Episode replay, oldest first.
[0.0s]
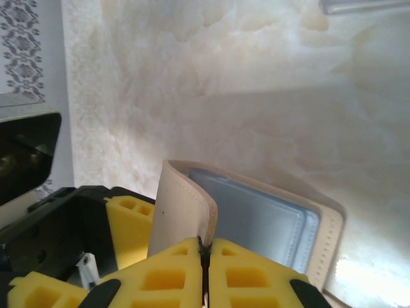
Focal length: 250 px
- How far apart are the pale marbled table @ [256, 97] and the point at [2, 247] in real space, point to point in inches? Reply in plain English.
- Straight-line distance, the pale marbled table @ [256, 97] to the point at [2, 247]: 5.6 inches.
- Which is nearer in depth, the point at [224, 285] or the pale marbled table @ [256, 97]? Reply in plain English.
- Comparing the point at [224, 285] and the pale marbled table @ [256, 97], the smaller distance from the camera belongs to the point at [224, 285].
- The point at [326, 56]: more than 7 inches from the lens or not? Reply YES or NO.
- NO
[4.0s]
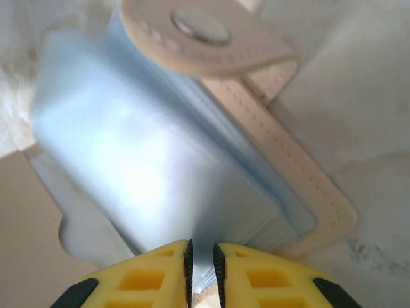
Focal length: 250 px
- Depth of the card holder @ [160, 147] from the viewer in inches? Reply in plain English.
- The picture puts the card holder @ [160, 147] at a depth of 3.5 inches.
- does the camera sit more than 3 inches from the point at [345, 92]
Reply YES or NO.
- NO
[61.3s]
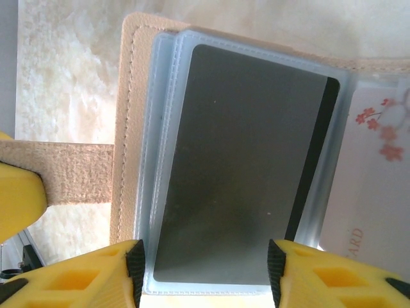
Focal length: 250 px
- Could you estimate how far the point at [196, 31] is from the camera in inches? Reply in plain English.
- From where the picture was taken, the point at [196, 31] is about 3.0 inches away.
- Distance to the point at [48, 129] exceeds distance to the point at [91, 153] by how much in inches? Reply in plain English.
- Measured from the camera, the point at [48, 129] sits behind the point at [91, 153] by 9.5 inches.
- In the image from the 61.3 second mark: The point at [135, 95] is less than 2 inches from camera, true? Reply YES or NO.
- NO
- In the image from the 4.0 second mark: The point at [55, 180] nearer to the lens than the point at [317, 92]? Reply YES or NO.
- NO
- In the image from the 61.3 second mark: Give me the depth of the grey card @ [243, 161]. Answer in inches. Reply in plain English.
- The range from the camera to the grey card @ [243, 161] is 3.5 inches.
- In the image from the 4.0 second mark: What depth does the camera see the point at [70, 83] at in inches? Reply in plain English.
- From the lens, the point at [70, 83] is about 3.8 inches away.
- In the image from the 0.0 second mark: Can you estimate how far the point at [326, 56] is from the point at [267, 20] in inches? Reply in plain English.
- From the point at [267, 20] to the point at [326, 56] it is 1.5 inches.
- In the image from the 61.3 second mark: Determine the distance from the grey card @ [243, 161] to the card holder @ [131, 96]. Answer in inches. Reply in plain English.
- A string stretched from the grey card @ [243, 161] to the card holder @ [131, 96] would measure 1.7 inches.
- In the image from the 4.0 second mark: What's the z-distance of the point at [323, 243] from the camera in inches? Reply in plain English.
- The point at [323, 243] lies at roughly 3.0 inches from the camera.
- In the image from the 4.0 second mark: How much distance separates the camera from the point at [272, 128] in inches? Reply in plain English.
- From the lens, the point at [272, 128] is about 2.9 inches away.
